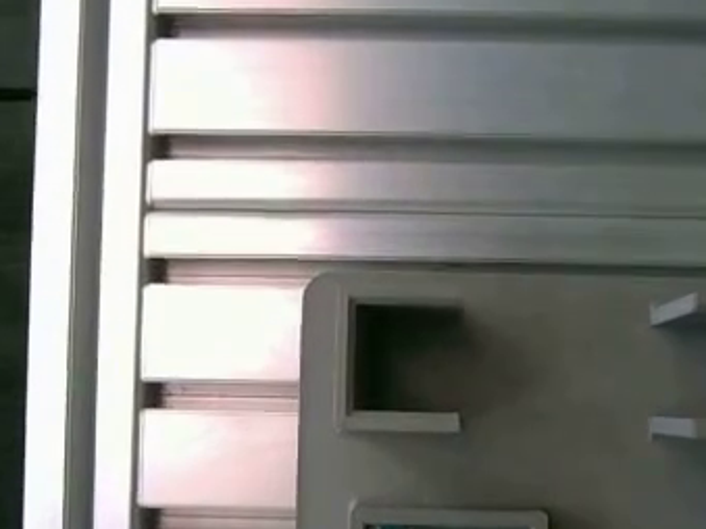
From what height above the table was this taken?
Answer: It's 0.262 m up.
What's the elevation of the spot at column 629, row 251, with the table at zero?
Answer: It's 0.000 m up.
